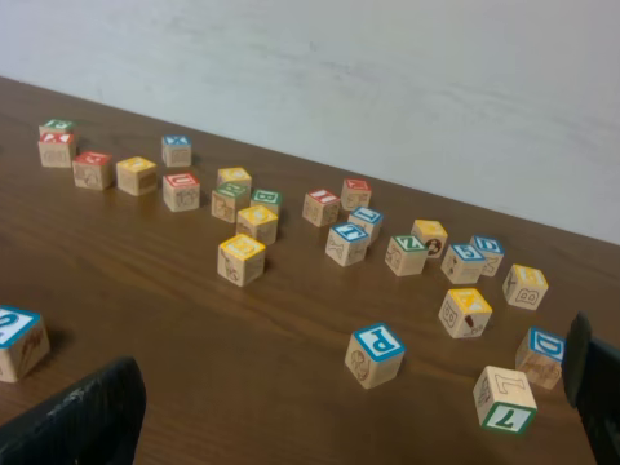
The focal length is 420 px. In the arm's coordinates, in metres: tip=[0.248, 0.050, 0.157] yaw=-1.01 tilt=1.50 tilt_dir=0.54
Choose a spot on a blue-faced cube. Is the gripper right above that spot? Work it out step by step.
Blue-faced cube: at (4, 344)
Going straight down, the gripper lands: below the picture
Offset right in the picture ≈ -0.174 m
Offset up in the picture ≈ 0.110 m
Picture right, in the arm's axes = (cos(yaw), sin(yaw)) = (cos(-1.01), sin(-1.01)) = (0.532, -0.847)
Picture up, in the arm's axes = (-sin(yaw), cos(yaw)) = (0.847, 0.532)
Move = offset right × picture right + offset up × picture up = -0.174 × (0.532, -0.847) + 0.110 × (0.847, 0.532) = (0.001, 0.206) m
Goal = tip + move = (0.248, 0.050) + (0.001, 0.206) = (0.249, 0.256) m
Distance to move = √(0.001² + 0.206²) = 0.206 m
Lined up (within 0.02 m)? 0.206 ≥ 0.02, so no
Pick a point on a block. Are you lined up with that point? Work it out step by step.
Block: at (373, 355)
Going straight down, the gripper lands: below the picture
Offset right in the picture ≈ 0.044 m
Offset up in the picture ≈ 0.142 m
Picture right, in the arm's axes = (cos(yaw), sin(yaw)) = (cos(-1.01), sin(-1.01)) = (0.532, -0.847)
Picture up, in the arm's axes = (-sin(yaw), cos(yaw)) = (0.847, 0.532)
Move = offset right × picture right + offset up × picture up = 0.044 × (0.532, -0.847) + 0.142 × (0.847, 0.532) = (0.144, 0.038) m
Goal = tip + move = (0.248, 0.050) + (0.144, 0.038) = (0.392, 0.088) m
Distance to move = √(0.144² + 0.038²) = 0.149 m
Lined up (within 0.02 m)? 0.149 ≥ 0.02, so no
